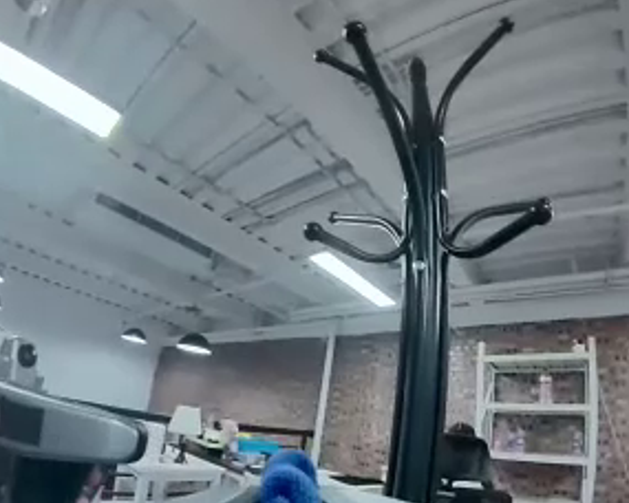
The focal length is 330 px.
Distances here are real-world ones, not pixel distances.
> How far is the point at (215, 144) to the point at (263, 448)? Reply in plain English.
Roughly 2.47 m in a straight line.
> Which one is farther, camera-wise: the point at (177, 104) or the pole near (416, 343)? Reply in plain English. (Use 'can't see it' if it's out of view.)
The point at (177, 104) sits farther back.
